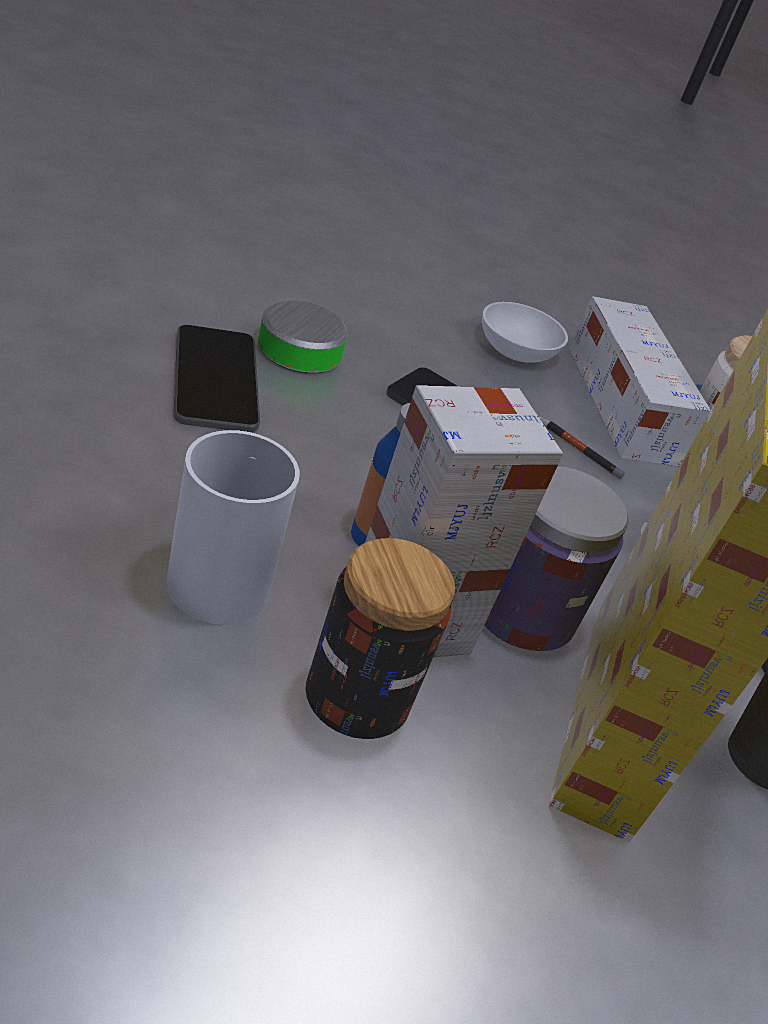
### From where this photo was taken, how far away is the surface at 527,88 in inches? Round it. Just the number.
76

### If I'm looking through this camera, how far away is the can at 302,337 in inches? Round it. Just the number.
37

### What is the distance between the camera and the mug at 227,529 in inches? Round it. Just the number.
25

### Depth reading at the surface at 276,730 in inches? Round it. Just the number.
25

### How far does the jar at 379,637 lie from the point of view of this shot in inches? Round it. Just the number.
23

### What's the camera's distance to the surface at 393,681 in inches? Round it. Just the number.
24

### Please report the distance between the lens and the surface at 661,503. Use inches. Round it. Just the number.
28

